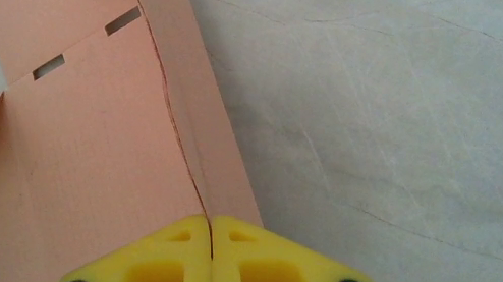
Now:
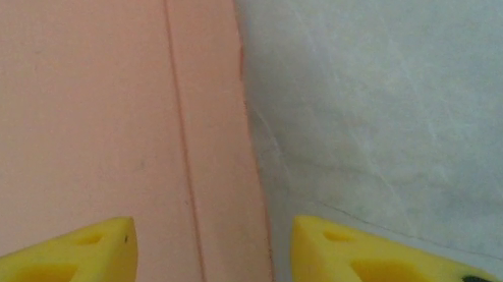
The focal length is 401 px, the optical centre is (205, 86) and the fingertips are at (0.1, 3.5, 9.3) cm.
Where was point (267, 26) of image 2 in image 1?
[312, 61]
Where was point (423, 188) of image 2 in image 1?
[438, 198]
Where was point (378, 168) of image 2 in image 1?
[401, 179]
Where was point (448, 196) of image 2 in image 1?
[459, 205]
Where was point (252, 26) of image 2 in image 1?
[300, 60]
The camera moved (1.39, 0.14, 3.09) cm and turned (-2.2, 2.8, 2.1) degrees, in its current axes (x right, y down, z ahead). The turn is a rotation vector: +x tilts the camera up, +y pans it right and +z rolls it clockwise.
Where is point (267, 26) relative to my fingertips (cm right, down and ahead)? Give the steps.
Same point in image 1: (312, 61)
Lens distortion: small
Without the rotation = (312, 61) rotated by (2.2, -2.8, -2.1) degrees = (290, 42)
Parallax in x = 290 - 267 = 23 px
Pixels from centre = 290 - 205 = 85 px
Depth = (focal length * move right - pixels from centre * move ahead) / parallax = (401 * 1.39 - 85 * 3.09) / 23 = (557.39 - 262.65) / 23 = 294.74 / 23 = 12.8 cm
Right of the camera = (x - centre x) * depth / focal length = (267 - 205) * 12.8 / 401 = 2.0 cm
Down from the camera = (y - centre y) * depth / focal length = (26 - 86) * 12.8 / 401 = -1.9 cm
Offset = (right, down, depth) - fingertips = (2.0, -1.9, 12.8) - (0.1, 3.5, 9.3) = (1.9, -5.4, 3.5) cm
Between the fingers? no
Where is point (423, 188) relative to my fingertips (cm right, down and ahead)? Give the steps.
Same point in image 1: (438, 198)
Lens distortion: small
Without the rotation = (438, 198) rotated by (2.2, -2.8, -2.1) degrees = (414, 171)
Parallax in y = 171 - 188 = -17 px
Pixels from centre = 171 - 86 = 85 px
Depth = (focal length * move down - pixels from centre * move ahead) / parallax = (401 * 0.14 - 85 * 3.09) / (-17) = (56.14 - 262.65) / (-17) = -206.51 / (-17) = 12.1 cm
Right of the camera = (x - centre x) * depth / focal length = (423 - 205) * 12.1 / 401 = 6.6 cm
Down from the camera = (y - centre y) * depth / focal length = (188 - 86) * 12.1 / 401 = 3.1 cm
Offset = (right, down, depth) - fingertips = (6.6, 3.1, 12.1) - (0.1, 3.5, 9.3) = (6.5, -0.4, 2.8) cm
Between the fingers? no
